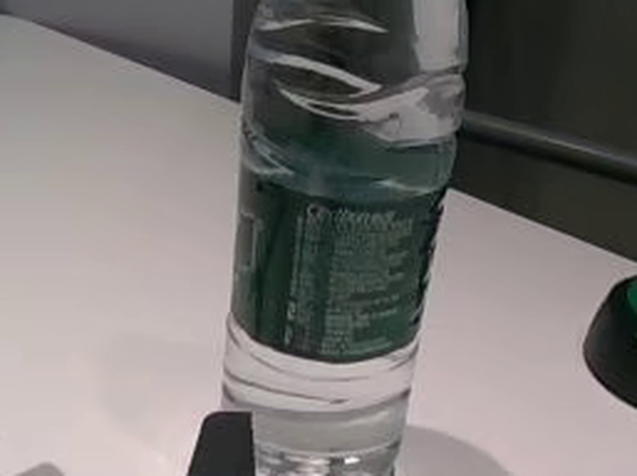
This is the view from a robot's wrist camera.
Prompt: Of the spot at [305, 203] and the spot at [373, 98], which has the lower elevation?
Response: the spot at [305, 203]

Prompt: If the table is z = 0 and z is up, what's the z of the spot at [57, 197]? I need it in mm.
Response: 0 millimetres

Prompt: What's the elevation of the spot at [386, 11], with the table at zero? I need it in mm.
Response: 165 millimetres

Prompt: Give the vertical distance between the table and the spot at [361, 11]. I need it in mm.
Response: 164 millimetres

